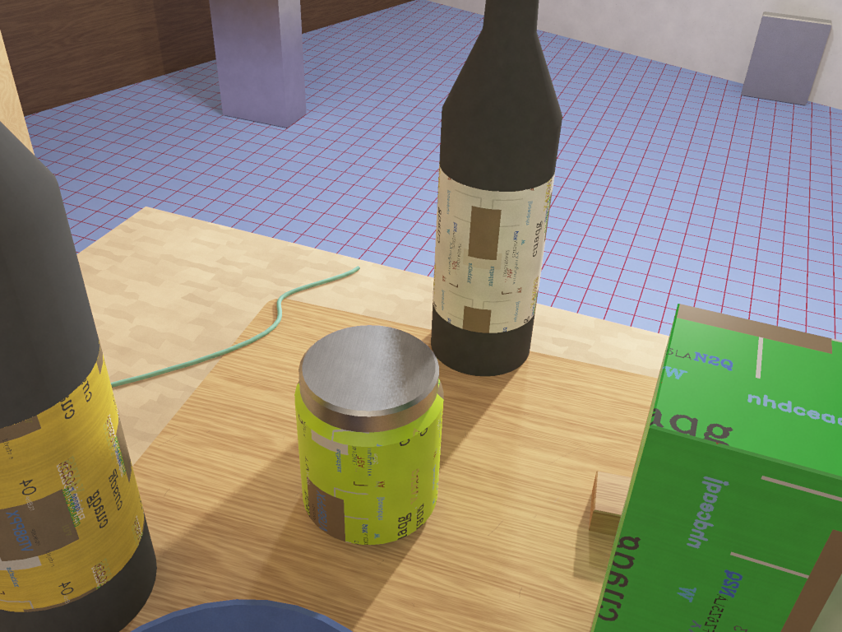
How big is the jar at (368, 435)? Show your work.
True size ≈ 12.3 cm
Edges: (368, 325), (368, 544)
Size in the image = 544 - 325 = 219 px
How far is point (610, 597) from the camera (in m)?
0.32
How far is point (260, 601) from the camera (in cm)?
38.4
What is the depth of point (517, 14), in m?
0.46
